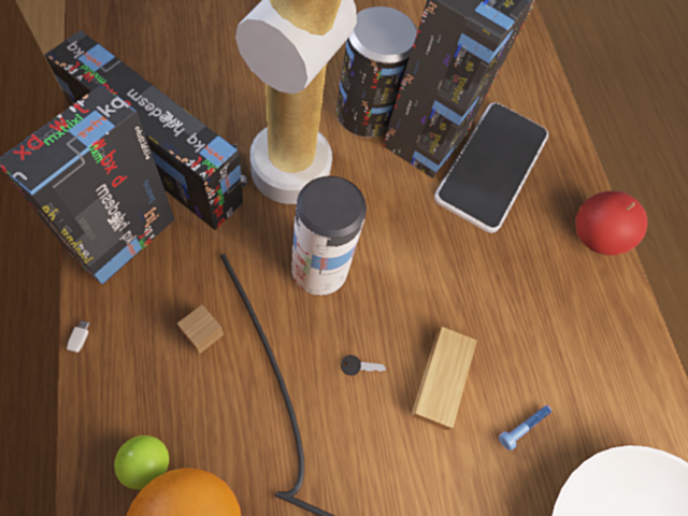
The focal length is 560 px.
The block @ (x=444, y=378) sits 49.5 cm from the camera.
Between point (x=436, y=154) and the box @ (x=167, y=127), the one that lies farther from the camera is point (x=436, y=154).
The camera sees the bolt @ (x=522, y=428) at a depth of 49.3 cm.
